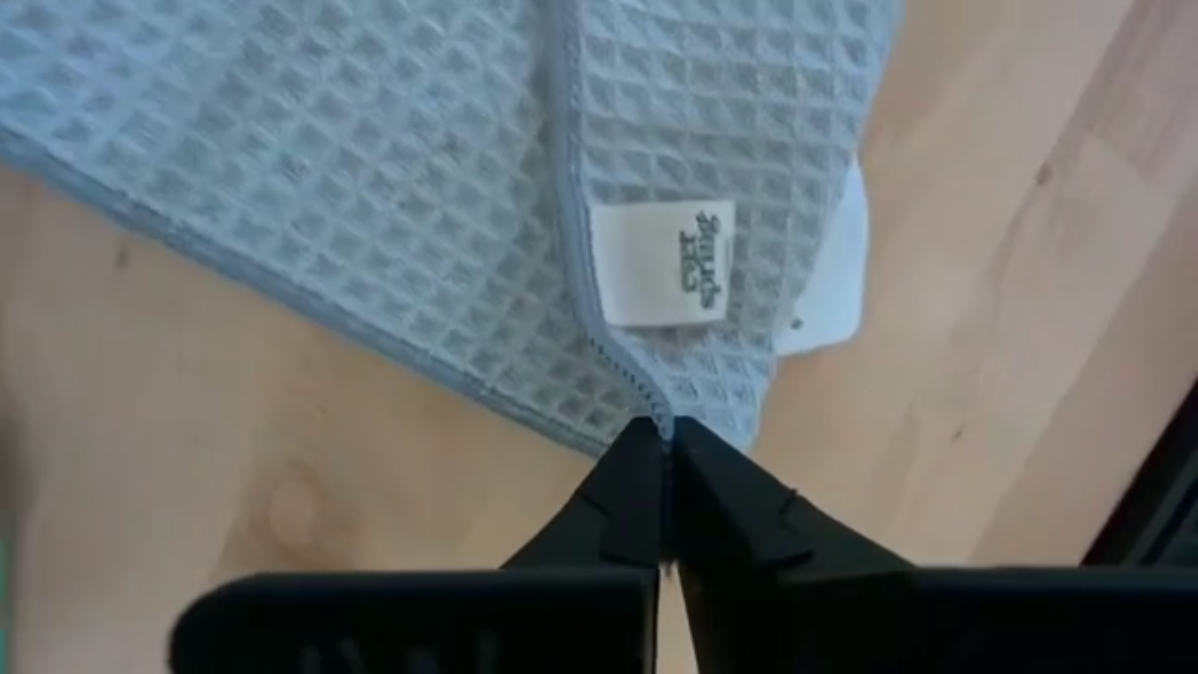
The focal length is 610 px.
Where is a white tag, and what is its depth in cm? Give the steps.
Position in the image: (659, 242)
Edges: (596, 266), (730, 261)
Span in the image = sqrt((730 - 596)**2 + (266 - 261)**2) = 134 px
True span ~ 2.7 cm
Distance = focal length * true span / span in the image = 610 * 2.7 / 134 = 12.3 cm
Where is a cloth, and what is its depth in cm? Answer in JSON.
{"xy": [367, 148], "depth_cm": 11.2}
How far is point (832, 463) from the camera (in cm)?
15.7
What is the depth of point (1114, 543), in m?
0.190
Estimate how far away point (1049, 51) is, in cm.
14.1
